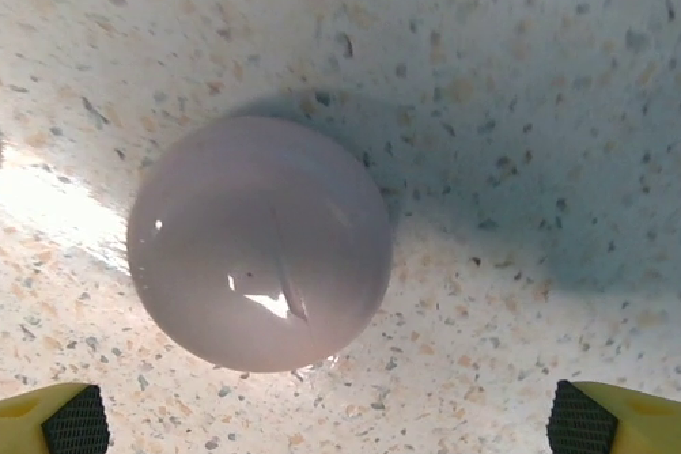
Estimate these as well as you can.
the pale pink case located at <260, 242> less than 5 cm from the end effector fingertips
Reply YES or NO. YES
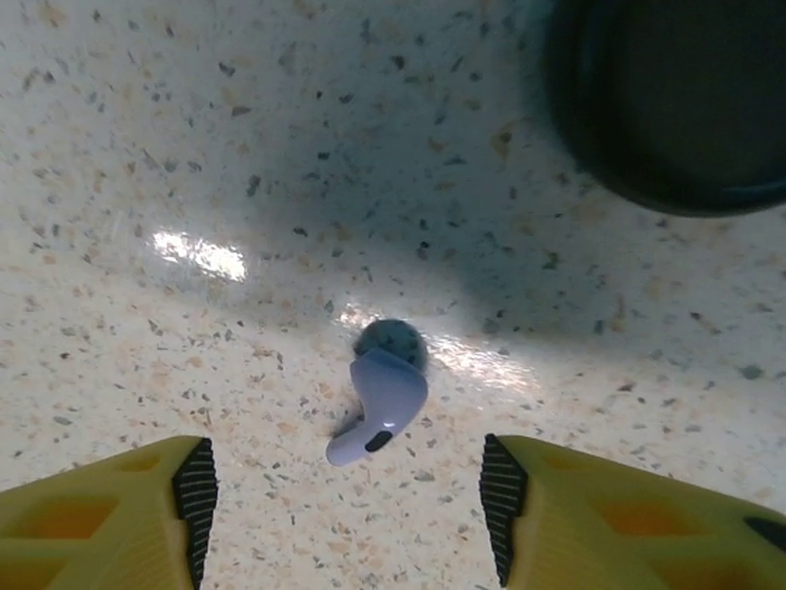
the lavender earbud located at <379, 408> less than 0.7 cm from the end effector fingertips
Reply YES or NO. NO
